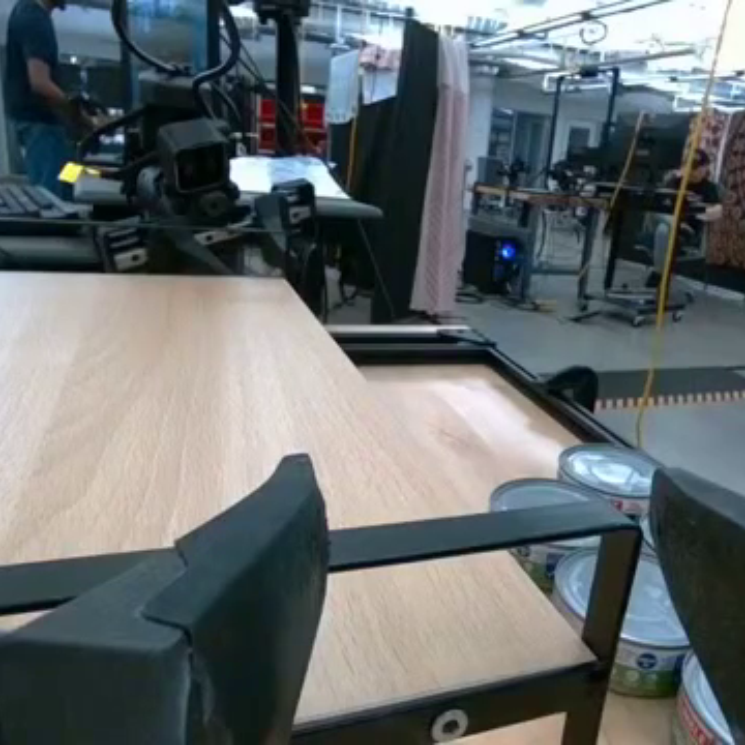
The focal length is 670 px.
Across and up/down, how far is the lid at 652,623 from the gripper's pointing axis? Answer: right: 9.7 cm, down: 17.4 cm
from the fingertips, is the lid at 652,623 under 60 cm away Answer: yes
